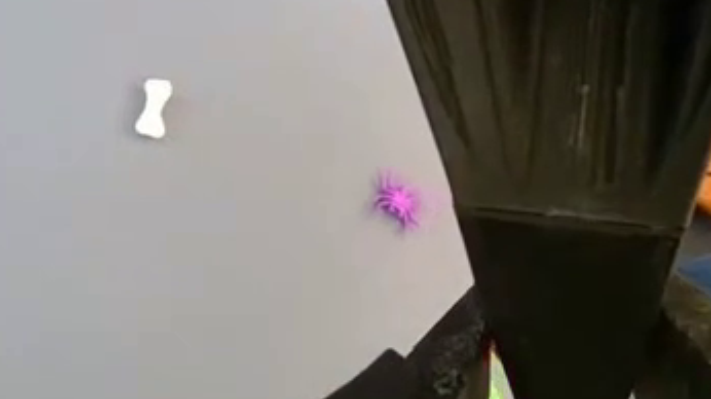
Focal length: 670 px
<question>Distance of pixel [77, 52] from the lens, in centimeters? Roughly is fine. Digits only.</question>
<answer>26</answer>
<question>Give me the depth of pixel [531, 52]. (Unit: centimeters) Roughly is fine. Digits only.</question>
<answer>6</answer>
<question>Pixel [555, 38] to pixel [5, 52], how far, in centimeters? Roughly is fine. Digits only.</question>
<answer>23</answer>
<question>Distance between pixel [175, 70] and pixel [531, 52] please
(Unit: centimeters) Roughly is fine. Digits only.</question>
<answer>24</answer>
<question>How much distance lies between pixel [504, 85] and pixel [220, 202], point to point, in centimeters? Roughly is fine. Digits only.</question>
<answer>21</answer>
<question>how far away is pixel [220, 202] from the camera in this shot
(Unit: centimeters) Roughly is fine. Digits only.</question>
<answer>26</answer>
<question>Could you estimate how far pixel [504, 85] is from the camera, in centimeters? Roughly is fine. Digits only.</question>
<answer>7</answer>
